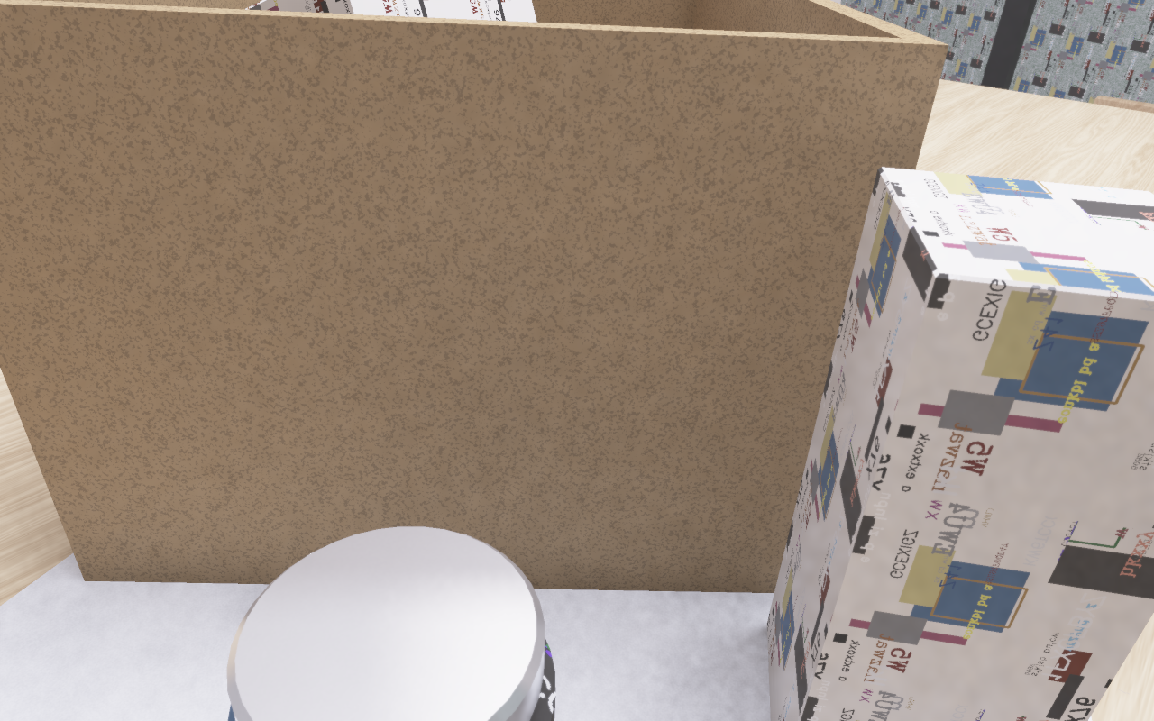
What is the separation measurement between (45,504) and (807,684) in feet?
1.12

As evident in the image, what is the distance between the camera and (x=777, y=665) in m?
0.28

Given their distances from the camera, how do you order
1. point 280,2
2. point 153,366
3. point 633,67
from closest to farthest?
point 633,67, point 153,366, point 280,2

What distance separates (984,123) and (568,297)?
1.09 meters

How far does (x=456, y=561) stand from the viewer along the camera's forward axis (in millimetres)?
194

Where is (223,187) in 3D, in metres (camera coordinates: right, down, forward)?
(-0.108, -0.053, 0.237)

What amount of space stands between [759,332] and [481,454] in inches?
4.37

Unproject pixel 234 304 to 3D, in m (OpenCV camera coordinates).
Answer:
(-0.113, -0.019, 0.257)

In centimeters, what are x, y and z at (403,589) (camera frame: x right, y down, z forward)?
(-4.1, 5.5, 18.5)

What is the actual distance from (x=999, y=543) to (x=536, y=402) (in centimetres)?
15.2

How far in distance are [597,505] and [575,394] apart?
0.173 feet

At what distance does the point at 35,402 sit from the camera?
276mm

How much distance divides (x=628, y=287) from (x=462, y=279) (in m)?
0.06

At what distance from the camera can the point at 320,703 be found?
0.16 meters

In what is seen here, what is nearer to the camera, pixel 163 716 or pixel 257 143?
pixel 257 143

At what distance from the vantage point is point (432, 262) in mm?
251

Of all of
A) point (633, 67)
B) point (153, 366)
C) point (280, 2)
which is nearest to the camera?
point (633, 67)

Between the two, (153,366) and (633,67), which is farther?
(153,366)

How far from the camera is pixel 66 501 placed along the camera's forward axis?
0.30m

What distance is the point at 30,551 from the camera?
13.17 inches

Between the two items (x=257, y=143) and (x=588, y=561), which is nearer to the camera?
(x=257, y=143)

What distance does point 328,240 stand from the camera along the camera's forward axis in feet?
0.81

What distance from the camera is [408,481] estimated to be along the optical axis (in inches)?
11.69
